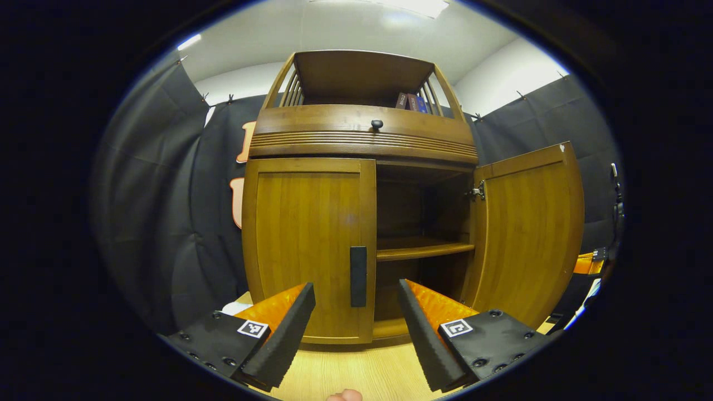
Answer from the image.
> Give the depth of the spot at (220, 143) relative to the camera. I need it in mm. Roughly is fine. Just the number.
828
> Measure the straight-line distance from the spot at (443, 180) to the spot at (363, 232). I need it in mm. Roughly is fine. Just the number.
346
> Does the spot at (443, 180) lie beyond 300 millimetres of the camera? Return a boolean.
True
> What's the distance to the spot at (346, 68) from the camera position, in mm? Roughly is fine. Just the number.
580
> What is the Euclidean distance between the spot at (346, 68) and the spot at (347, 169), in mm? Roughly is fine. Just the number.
656
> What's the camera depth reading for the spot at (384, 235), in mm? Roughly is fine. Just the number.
661
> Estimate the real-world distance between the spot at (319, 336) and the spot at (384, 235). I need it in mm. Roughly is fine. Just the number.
463
